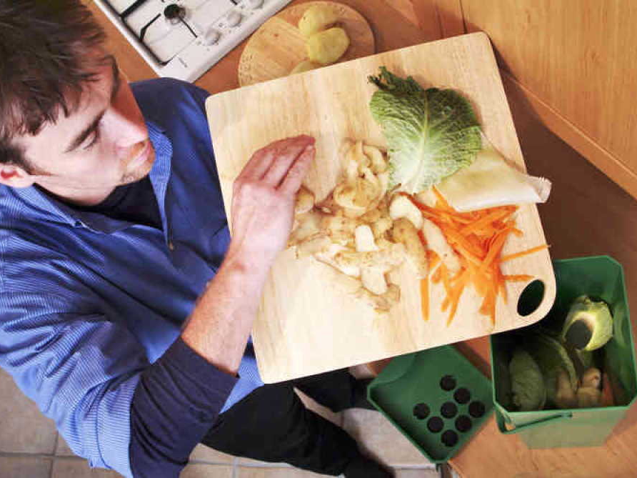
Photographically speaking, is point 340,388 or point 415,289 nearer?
point 415,289

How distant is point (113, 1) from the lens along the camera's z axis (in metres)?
1.62

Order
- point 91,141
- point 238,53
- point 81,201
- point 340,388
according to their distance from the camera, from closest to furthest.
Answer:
1. point 91,141
2. point 81,201
3. point 238,53
4. point 340,388

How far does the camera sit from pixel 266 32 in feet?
4.83

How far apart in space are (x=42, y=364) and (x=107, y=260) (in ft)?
0.86

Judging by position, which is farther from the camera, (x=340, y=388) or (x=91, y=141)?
(x=340, y=388)

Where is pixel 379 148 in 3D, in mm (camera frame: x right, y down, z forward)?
(127, -189, 1086)

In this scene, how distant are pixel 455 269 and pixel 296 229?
33 centimetres

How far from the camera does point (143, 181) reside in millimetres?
1263

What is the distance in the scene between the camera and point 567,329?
105cm

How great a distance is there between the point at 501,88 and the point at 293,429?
1.13 metres

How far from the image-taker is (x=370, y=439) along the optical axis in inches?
85.3

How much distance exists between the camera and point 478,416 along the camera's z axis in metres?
1.30

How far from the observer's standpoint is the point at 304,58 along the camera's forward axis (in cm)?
141

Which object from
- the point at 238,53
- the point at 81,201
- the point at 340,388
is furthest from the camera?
the point at 340,388

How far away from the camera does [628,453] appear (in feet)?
3.65

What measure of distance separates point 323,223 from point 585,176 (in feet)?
2.23

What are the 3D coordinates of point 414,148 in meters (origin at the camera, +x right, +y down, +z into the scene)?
(0.19, -0.18, 1.02)

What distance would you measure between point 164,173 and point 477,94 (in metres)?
0.70

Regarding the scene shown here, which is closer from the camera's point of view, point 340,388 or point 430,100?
point 430,100

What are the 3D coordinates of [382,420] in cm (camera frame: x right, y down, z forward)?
(27, 76, 217)

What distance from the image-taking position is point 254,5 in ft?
4.91

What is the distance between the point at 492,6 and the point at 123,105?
28.6 inches
